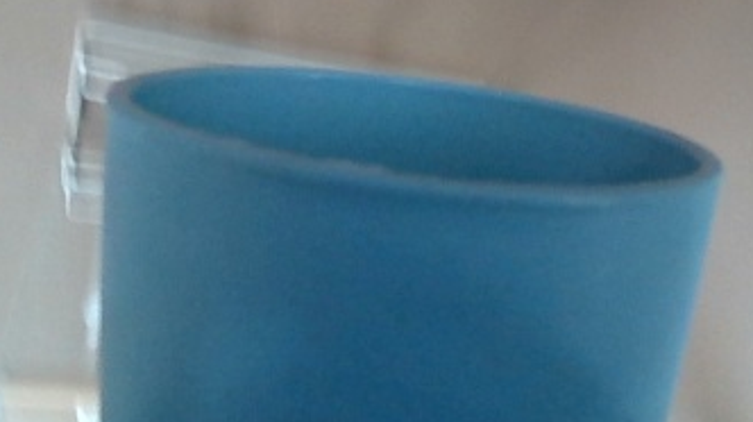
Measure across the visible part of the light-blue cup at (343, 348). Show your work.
True span ≈ 7.2 cm
Opposite edges: (101, 341), (679, 359)
Apparent span = sqrt((679 - 101)^2 + (359 - 341)^2) = 578 px
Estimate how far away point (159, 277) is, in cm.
9.5
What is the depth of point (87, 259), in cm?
58.5
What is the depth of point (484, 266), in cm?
8.8
